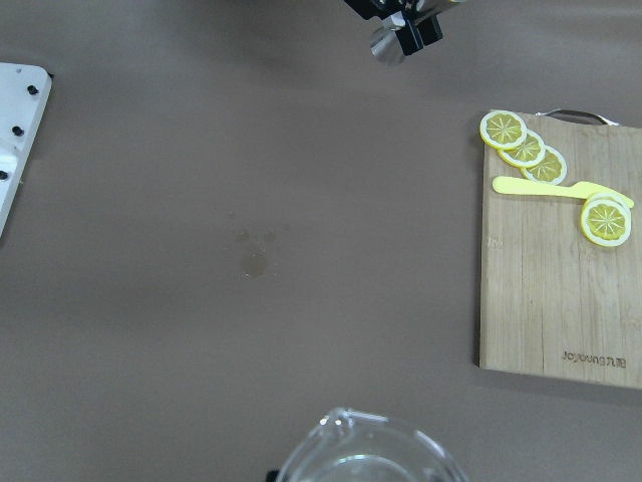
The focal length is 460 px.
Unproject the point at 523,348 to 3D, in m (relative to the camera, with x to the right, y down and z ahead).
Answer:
(0.219, 0.119, 0.507)

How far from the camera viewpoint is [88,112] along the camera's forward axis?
60.2 cm

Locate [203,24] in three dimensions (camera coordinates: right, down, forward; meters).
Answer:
(-0.168, -0.303, 0.653)

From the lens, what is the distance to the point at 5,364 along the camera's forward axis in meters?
0.499

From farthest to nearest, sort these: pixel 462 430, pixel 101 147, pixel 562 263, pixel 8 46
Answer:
1. pixel 8 46
2. pixel 101 147
3. pixel 562 263
4. pixel 462 430

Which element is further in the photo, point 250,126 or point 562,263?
point 250,126

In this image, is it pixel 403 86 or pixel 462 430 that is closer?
pixel 462 430

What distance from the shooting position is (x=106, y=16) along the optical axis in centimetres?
65.1

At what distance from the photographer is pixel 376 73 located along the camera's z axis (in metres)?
0.636

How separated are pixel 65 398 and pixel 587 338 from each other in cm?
56.8

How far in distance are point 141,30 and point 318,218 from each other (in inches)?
14.61

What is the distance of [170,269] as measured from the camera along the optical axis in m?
0.539

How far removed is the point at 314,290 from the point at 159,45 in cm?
40.4

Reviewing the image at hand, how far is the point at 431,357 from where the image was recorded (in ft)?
1.695

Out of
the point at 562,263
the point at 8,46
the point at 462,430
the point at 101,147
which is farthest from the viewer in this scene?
the point at 8,46

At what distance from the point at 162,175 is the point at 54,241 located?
0.145 m

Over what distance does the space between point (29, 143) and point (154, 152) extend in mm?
154

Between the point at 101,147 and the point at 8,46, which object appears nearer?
the point at 101,147

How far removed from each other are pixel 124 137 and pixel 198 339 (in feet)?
0.914

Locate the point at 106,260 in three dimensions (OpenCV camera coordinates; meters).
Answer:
(-0.251, 0.024, 0.540)

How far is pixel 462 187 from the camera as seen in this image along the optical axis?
1.920ft

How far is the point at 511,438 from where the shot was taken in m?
0.492

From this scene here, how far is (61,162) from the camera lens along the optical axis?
0.578m
